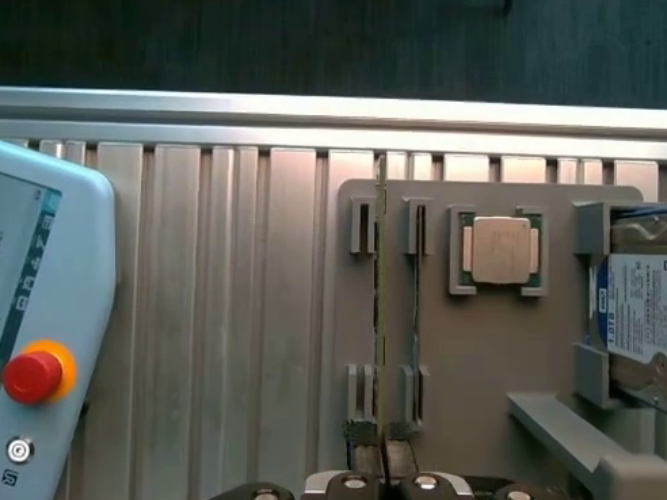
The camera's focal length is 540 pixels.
Q: I want to know how far the surface at column 12, row 442 is from the camera.
a: 168 millimeters b: 330 millimeters c: 86 millimeters
A: b
Q: Estimate the camera's range to the surface at column 160, row 197.
a: 793 millimeters b: 368 millimeters
A: b
Q: Depth to the surface at column 518, row 41, please.
a: 1219 millimeters b: 2378 millimeters
A: a
Q: Checking: how far is the surface at column 625, row 258 from my camera right now?
a: 617 millimeters b: 303 millimeters
A: b
Q: How far does the surface at column 484, row 270 lie from the point of view of this shot?
a: 72 millimeters b: 204 millimeters c: 343 millimeters d: 121 millimeters
A: c
Q: Estimate the distance from the camera to the surface at column 500, row 287.
a: 99 millimeters b: 188 millimeters c: 355 millimeters
A: c
Q: What's the camera's distance to the surface at column 37, row 323?
a: 222 millimeters b: 488 millimeters c: 329 millimeters
A: c
